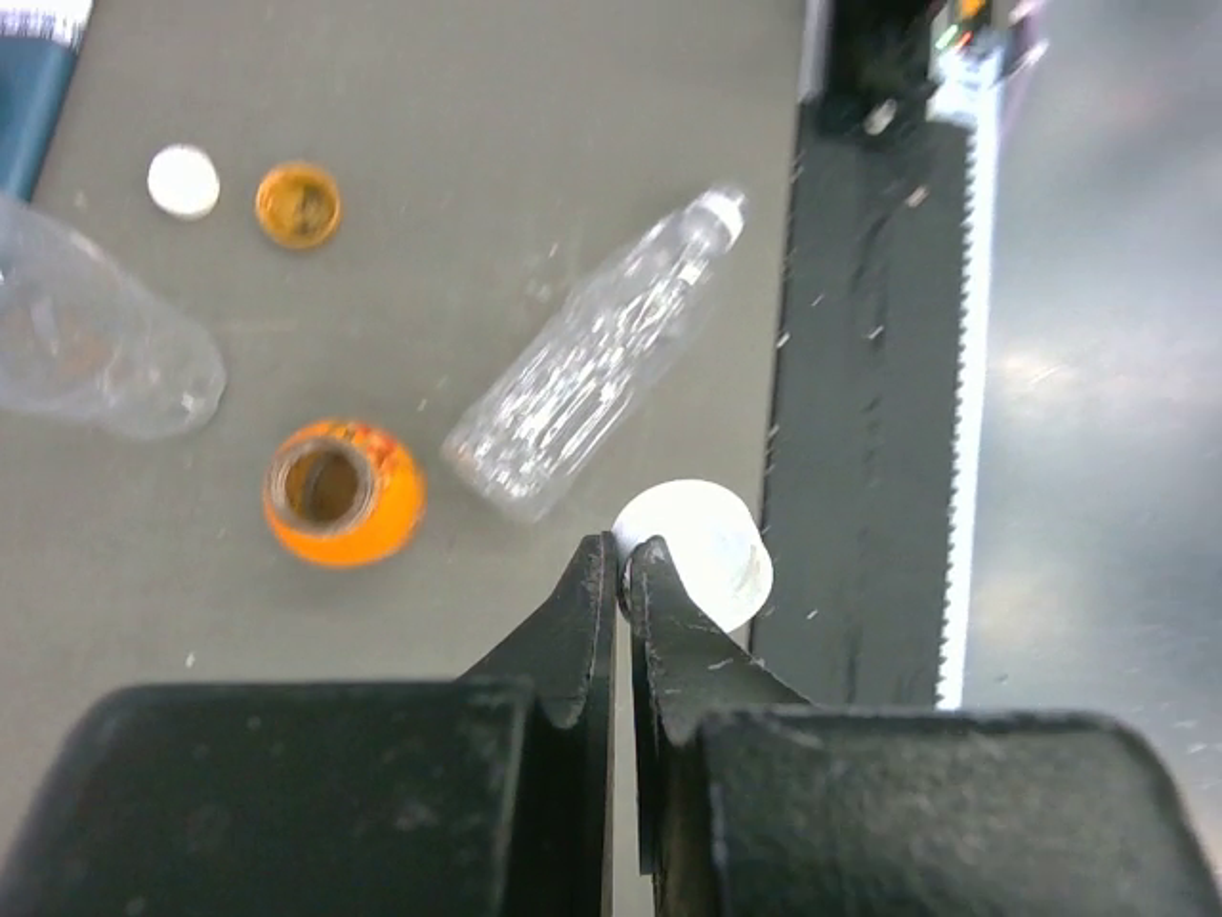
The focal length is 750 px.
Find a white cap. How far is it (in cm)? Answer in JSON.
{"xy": [184, 186], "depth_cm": 37.7}
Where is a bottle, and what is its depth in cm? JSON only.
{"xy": [527, 438], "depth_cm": 36.9}
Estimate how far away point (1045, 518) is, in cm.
45.1
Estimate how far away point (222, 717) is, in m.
0.038
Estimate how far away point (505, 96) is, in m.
0.418
